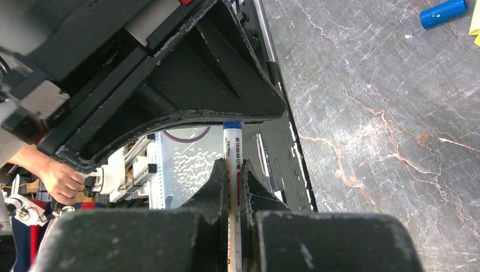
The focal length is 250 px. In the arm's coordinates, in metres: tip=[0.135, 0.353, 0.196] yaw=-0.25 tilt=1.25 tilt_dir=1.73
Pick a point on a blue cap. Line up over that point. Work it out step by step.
Blue cap: at (434, 16)
Where the gripper would land: (367, 171)
Offset right in the picture ≈ 0.078 m
Offset up in the picture ≈ 0.139 m
Picture right, in the arm's axes = (cos(yaw), sin(yaw)) = (cos(-0.25), sin(-0.25)) = (0.969, -0.247)
Picture up, in the arm's axes = (-sin(yaw), cos(yaw)) = (0.247, 0.969)
Move = offset right * picture right + offset up * picture up = 0.078 * (0.969, -0.247) + 0.139 * (0.247, 0.969) = (0.110, 0.115) m
Goal = tip + move = (0.135, 0.353) + (0.110, 0.115) = (0.245, 0.468) m
Length of the move = sqrt(0.110^2 + 0.115^2) = 0.159 m
Lined up before moving (within 0.02 m)? 0.159 >= 0.02, so no
